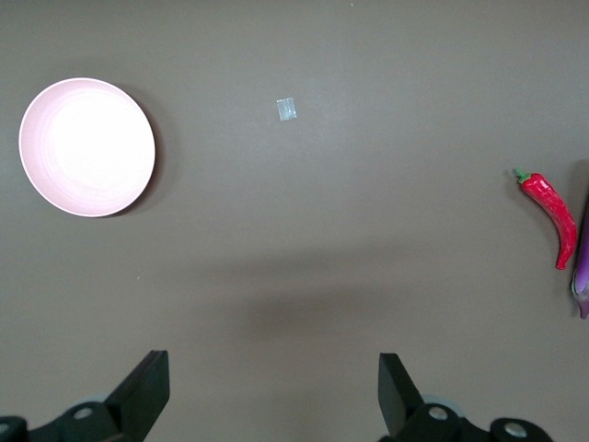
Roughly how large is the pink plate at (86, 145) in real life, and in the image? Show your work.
Actual span ≈ 19.9 cm
Opposite edges: (36, 96), (137, 196)
Span in pixels = √((137 - 36)² + (196 - 96)²) = 142 px
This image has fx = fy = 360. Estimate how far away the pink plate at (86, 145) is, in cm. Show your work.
Distance = focal length · actual span / span in pixels = 360 · 19.9 / 142 = 50.5 cm
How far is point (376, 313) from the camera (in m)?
0.566
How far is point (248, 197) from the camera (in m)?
0.545
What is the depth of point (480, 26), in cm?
50.6
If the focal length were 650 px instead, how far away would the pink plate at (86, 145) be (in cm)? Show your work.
Distance = focal length · actual span / span in pixels = 650 · 19.9 / 142 = 91.1 cm
